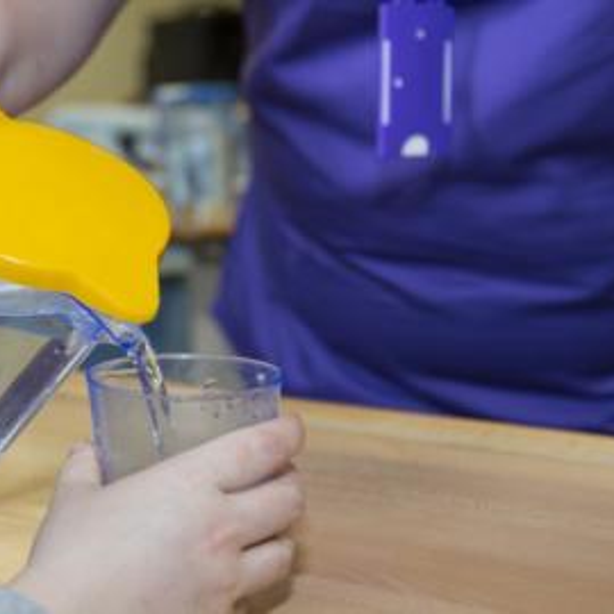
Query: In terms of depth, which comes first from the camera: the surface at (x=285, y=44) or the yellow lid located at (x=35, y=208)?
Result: The yellow lid located at (x=35, y=208)
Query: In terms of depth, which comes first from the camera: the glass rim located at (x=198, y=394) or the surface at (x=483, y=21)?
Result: The glass rim located at (x=198, y=394)
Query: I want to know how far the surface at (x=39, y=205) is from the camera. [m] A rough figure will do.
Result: 0.72 m
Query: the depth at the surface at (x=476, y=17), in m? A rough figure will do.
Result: 0.97 m
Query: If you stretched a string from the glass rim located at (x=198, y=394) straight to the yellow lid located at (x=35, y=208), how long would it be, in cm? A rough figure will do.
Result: 10 cm
